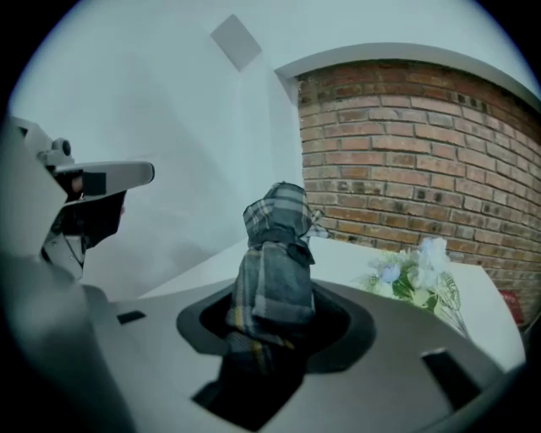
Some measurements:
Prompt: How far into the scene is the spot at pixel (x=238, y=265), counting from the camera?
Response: 0.303 m

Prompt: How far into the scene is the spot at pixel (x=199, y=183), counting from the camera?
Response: 0.332 m

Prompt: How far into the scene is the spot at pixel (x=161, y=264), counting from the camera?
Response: 0.263 m

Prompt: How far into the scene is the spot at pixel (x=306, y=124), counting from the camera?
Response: 0.506 m

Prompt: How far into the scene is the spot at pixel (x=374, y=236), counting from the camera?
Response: 0.472 m

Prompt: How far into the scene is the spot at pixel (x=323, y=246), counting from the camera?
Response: 0.360 m

